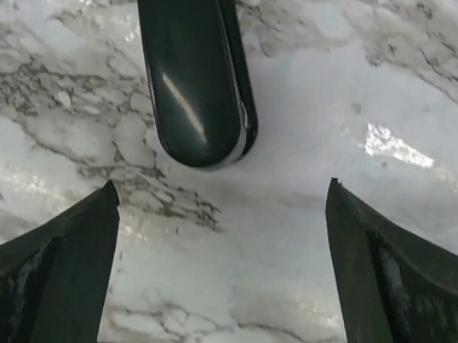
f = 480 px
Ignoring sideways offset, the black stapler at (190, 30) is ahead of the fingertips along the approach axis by 4.3 centimeters.
